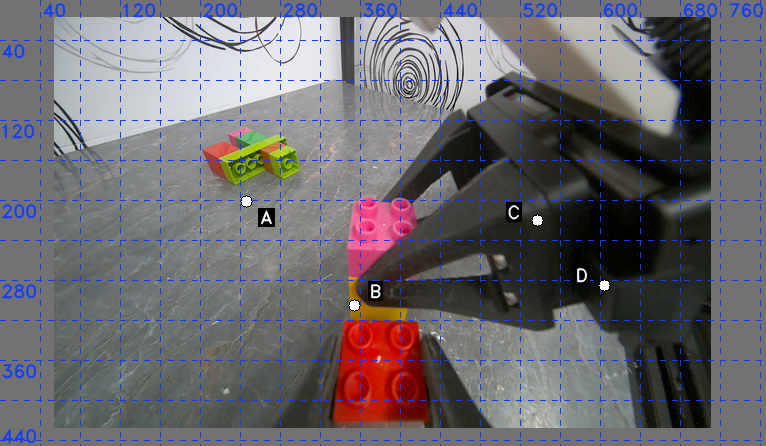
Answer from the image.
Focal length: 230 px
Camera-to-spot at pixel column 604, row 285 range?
Approx. 0.060 m.
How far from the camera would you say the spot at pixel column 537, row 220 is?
Approx. 0.059 m.
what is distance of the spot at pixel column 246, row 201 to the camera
Approx. 0.293 m.
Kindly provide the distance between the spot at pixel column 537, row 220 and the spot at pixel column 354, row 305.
Approx. 0.091 m.
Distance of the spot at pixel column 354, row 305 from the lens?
Approx. 0.120 m.
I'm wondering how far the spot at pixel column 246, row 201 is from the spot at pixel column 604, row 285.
Approx. 0.330 m.
